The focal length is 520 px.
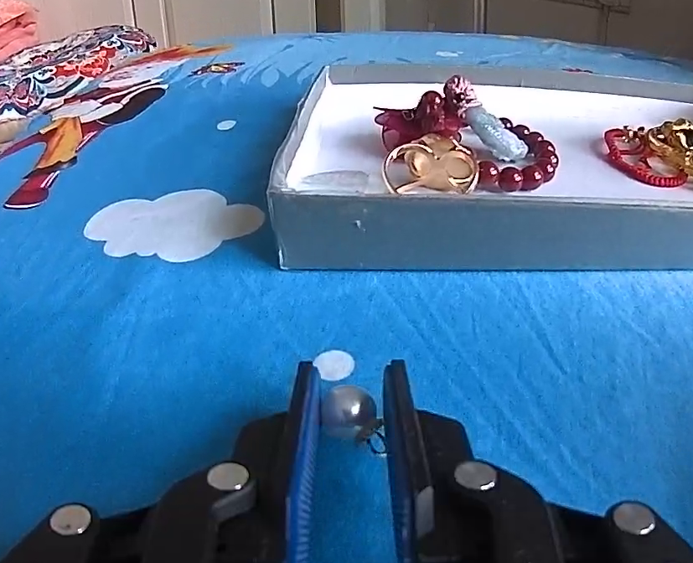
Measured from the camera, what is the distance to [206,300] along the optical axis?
18.2cm

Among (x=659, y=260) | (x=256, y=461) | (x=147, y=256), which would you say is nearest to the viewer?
(x=256, y=461)

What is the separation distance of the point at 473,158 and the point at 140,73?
0.350 m

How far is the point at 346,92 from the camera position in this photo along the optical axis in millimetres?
306

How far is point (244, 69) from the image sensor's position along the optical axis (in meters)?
0.417

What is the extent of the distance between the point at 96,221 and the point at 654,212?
24.4 cm

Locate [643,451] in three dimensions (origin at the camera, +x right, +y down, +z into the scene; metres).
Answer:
(0.082, 0.048, 0.121)

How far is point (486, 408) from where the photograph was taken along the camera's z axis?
13.9 cm

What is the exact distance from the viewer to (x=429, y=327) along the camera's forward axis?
0.166m

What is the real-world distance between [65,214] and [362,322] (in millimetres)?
173

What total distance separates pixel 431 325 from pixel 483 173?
8.8 cm

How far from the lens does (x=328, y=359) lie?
0.157 meters

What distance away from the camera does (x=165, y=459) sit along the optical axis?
130mm

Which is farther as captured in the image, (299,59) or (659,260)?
(299,59)

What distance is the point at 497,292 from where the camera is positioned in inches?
7.01

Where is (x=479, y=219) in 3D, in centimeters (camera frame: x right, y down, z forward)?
(4.5, -2.1, 17.1)

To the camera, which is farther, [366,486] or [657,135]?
[657,135]
